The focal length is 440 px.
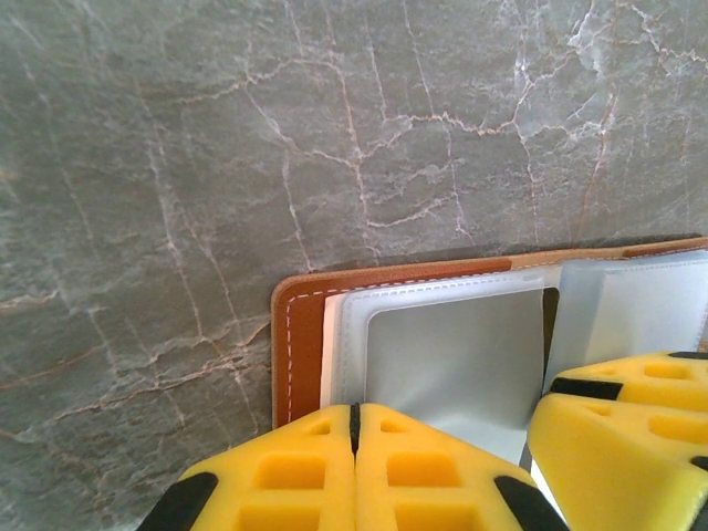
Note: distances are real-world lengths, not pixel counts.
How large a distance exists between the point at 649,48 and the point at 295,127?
9.9 cm

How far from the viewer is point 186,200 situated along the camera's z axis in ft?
0.234

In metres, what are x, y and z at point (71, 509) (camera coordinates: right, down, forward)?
(-0.049, 0.043, 0.077)

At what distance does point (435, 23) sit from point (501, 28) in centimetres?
1.7

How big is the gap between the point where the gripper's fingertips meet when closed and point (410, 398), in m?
0.015

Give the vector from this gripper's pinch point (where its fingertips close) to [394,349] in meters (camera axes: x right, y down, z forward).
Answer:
(0.009, -0.017, 0.001)

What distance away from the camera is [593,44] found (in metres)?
0.102

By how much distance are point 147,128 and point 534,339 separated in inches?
3.89

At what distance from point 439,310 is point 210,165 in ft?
0.185

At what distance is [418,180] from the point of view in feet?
0.297

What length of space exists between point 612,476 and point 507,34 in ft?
0.301

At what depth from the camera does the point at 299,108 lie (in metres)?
0.075

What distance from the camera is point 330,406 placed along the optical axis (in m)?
0.089

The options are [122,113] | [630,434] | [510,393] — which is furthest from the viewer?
[510,393]

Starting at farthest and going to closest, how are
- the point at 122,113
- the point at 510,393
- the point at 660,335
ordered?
the point at 660,335 > the point at 510,393 > the point at 122,113

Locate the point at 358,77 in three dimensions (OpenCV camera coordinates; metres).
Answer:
(0.002, -0.034, 0.079)

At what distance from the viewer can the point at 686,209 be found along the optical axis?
14.0 cm

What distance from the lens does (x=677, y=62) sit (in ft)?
0.386

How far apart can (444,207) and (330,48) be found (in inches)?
1.58

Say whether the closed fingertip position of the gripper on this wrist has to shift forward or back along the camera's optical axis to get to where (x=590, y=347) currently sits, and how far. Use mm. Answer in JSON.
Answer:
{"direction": "forward", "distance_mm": 26}

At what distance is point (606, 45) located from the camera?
104 mm

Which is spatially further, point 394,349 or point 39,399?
point 394,349

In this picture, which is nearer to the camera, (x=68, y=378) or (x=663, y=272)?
(x=68, y=378)

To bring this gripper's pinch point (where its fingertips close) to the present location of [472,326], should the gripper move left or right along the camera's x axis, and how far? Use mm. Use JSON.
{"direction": "right", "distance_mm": 28}

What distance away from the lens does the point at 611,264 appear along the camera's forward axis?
0.377 feet

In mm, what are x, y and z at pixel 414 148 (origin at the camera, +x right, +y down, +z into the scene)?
(13, -24, 88)

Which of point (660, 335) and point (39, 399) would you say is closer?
point (39, 399)
